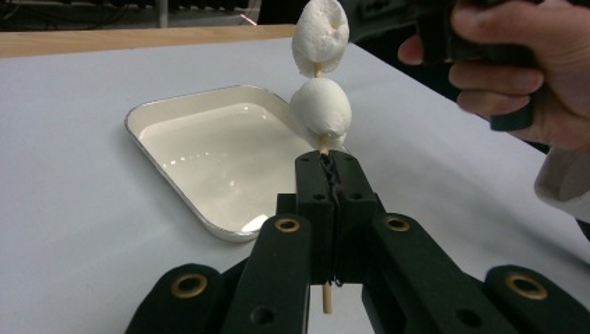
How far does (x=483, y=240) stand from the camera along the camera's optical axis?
0.268m

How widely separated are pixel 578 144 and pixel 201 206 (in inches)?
9.88

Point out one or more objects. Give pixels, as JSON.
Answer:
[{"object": "thin wooden skewer", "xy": [327, 295]}]

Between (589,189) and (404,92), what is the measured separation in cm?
29.1

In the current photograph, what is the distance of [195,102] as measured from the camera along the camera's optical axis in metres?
0.278

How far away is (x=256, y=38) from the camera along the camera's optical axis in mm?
511

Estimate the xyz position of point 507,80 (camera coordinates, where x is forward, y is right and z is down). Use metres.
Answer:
(0.179, 0.126, -0.052)

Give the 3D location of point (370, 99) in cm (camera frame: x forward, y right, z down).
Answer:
(42.0, 10.5, -9.5)

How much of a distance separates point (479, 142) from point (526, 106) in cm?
25.1

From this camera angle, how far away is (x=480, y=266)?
24.3 cm

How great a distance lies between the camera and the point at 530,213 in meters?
0.320

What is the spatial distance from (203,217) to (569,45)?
0.223m

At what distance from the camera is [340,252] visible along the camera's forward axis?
7.9cm

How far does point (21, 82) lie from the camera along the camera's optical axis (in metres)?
0.253

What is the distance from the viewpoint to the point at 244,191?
230mm

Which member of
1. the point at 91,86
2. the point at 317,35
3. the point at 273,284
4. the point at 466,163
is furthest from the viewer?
the point at 466,163

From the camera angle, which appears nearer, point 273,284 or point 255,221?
point 273,284

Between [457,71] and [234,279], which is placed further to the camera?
[457,71]
